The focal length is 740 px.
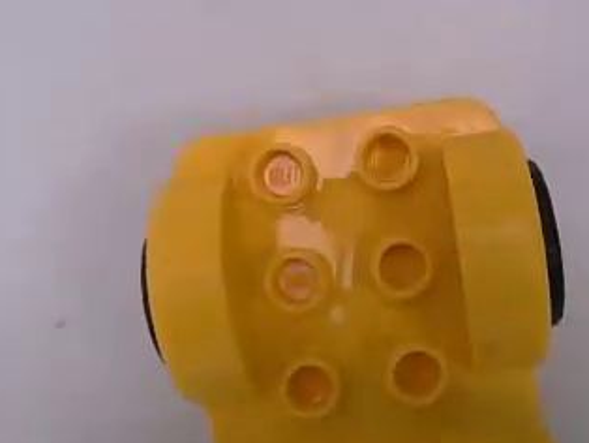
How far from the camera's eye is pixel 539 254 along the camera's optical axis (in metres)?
0.095

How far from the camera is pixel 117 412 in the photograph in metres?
0.139

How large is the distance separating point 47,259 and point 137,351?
2.4 cm

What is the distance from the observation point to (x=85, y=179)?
0.456 ft

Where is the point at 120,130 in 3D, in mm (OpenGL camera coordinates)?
(-31, 16, -138)

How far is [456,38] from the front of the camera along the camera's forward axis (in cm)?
12.8

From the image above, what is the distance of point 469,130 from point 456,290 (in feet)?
0.078

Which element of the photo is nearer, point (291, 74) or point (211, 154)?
point (211, 154)

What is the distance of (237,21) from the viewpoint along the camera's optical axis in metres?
0.134

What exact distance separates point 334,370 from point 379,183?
0.092ft

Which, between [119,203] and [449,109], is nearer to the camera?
[449,109]

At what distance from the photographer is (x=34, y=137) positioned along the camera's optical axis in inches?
5.53

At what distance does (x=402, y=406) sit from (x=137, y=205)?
62mm

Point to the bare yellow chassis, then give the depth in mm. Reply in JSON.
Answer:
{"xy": [374, 427], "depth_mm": 107}

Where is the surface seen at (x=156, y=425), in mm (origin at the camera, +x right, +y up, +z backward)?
(-25, -38, -138)

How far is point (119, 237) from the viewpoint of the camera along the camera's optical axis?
0.138 m

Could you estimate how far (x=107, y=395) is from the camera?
139mm
